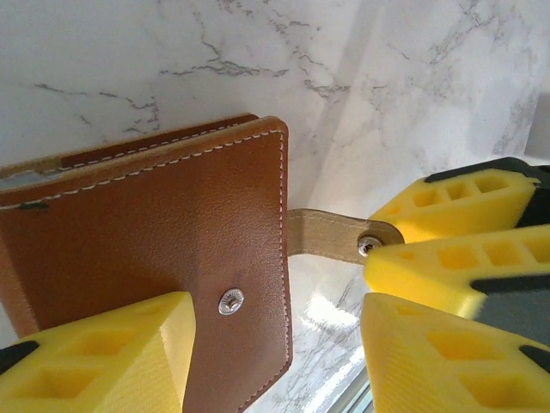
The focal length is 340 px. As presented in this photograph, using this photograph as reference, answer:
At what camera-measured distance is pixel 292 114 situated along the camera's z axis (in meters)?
0.12

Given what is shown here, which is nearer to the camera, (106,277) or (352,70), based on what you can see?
(106,277)

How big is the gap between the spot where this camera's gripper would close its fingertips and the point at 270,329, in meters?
0.03

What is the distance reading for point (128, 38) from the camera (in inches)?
3.10

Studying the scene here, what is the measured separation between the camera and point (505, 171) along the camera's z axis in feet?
0.43

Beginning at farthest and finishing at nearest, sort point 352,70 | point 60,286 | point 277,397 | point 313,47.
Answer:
point 277,397 > point 352,70 > point 313,47 > point 60,286

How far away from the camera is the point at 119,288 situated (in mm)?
77

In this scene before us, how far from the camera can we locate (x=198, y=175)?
0.267ft

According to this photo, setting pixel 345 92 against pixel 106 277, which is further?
pixel 345 92

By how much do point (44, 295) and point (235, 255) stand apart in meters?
0.05

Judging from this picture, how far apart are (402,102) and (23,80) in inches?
6.65

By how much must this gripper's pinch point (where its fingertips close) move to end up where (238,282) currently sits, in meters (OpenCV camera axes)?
(-0.012, -0.006, 0.008)

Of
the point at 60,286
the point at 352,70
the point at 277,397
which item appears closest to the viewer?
the point at 60,286

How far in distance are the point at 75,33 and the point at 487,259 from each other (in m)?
0.12

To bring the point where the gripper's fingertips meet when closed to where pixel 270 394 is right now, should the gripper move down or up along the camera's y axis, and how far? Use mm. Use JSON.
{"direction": "down", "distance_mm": 66}

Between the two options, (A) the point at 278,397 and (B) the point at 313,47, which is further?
(A) the point at 278,397

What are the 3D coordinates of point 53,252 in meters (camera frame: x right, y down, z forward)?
(-0.043, 0.009, 0.066)

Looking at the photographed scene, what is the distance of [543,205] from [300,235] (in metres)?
0.09

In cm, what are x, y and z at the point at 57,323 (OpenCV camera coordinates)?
(-4.6, 2.5, 7.1)

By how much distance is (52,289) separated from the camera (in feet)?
0.22

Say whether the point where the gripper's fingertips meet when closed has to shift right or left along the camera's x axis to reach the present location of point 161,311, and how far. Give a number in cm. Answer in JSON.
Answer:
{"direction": "left", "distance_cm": 2.7}

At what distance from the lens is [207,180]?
0.08 meters

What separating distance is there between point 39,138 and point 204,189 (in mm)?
37

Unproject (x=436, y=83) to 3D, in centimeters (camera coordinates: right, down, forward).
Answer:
(10.0, -7.5, 20.6)

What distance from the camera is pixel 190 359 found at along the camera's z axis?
0.09 m

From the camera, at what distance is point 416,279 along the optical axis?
10.4 cm

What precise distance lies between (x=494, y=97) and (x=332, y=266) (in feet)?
0.81
